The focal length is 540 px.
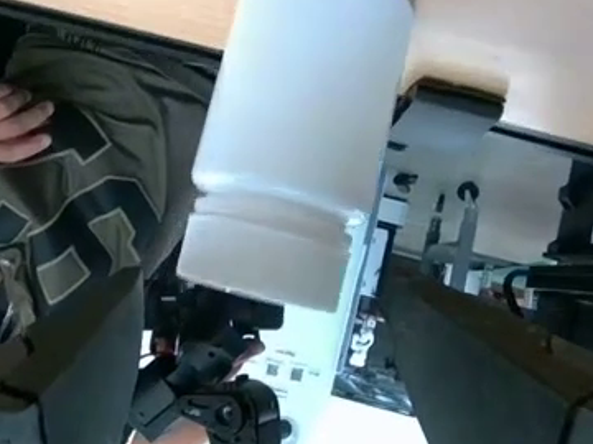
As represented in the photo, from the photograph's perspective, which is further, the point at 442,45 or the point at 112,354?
the point at 442,45

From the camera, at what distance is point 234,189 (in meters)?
0.113

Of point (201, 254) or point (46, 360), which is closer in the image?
point (46, 360)

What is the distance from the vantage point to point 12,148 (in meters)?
0.551

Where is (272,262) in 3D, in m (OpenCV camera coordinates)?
(-0.005, 0.008, 0.111)

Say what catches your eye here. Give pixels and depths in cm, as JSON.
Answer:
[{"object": "person", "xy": [37, 211], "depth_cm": 64.4}]

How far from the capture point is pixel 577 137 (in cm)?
18.1

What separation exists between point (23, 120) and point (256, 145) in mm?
528

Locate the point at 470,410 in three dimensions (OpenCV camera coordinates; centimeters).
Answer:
(2.4, 2.7, 8.2)

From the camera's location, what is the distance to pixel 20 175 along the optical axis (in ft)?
2.066

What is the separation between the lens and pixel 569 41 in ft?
0.405

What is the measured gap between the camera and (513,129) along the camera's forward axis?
0.186 metres

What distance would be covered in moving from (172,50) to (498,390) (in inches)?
5.68

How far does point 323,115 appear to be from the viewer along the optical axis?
11.3cm

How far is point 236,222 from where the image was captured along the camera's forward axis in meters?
0.112

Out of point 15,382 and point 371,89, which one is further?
point 371,89

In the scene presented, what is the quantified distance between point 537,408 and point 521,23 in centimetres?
8.4

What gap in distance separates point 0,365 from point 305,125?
2.93 inches
